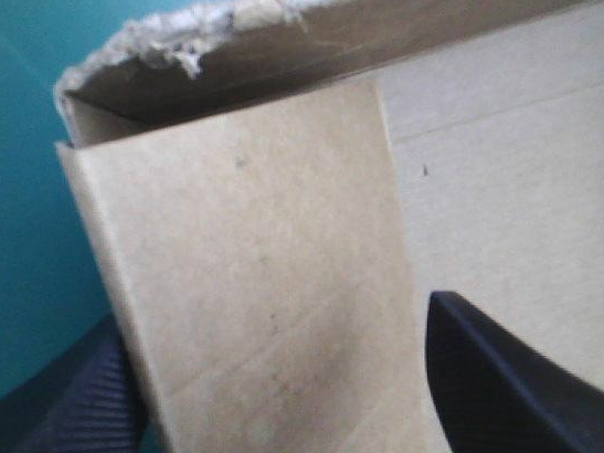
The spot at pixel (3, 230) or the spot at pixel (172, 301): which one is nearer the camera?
The spot at pixel (172, 301).

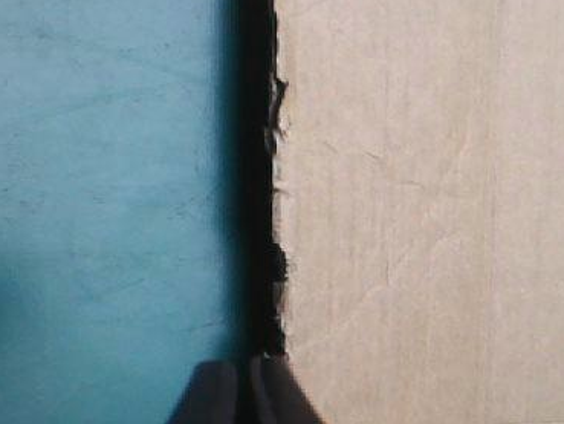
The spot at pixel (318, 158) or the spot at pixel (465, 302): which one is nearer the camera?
The spot at pixel (318, 158).

